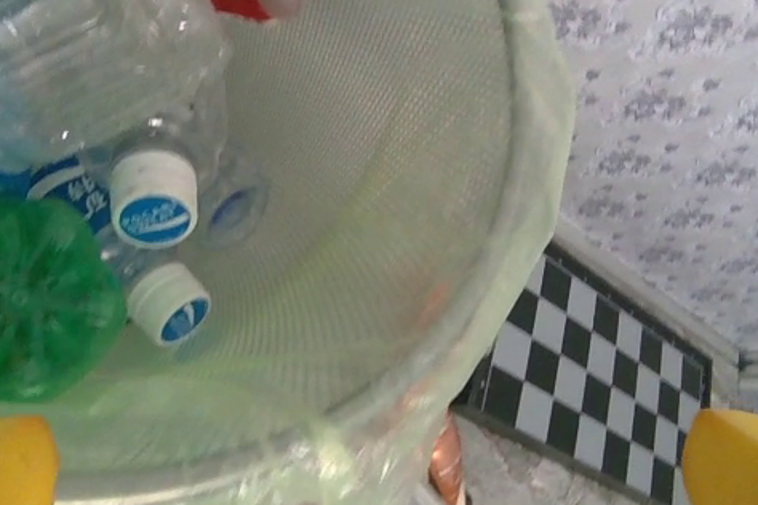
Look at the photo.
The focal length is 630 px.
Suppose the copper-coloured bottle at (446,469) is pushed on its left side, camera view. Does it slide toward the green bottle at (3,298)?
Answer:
no
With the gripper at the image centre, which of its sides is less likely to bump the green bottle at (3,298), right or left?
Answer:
right
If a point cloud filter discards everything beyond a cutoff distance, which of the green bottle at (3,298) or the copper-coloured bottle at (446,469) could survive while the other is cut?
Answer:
the green bottle
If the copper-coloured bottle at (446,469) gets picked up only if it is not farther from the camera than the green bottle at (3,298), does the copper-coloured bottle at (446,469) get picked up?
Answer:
no
